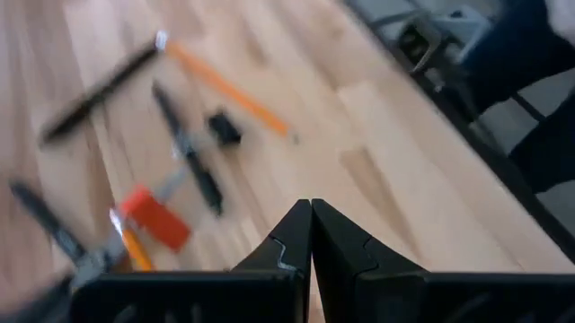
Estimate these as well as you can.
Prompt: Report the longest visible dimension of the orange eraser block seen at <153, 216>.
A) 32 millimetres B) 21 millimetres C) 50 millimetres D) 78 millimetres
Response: C

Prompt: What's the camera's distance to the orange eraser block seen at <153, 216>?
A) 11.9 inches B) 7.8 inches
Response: B

